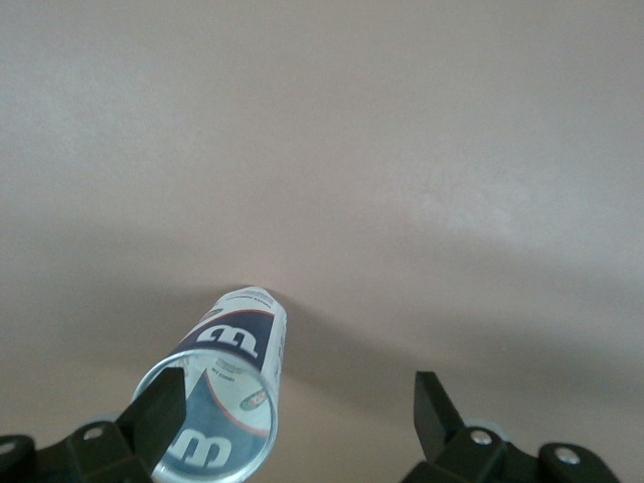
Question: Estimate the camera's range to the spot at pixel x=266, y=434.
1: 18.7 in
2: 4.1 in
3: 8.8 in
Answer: 3

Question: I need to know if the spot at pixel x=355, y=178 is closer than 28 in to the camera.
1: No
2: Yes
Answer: 2

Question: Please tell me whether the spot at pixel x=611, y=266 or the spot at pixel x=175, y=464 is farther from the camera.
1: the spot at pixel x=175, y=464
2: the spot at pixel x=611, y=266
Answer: 2

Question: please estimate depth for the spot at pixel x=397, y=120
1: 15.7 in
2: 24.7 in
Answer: 1

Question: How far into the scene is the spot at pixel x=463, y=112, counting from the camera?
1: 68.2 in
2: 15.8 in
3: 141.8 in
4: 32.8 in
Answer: 2

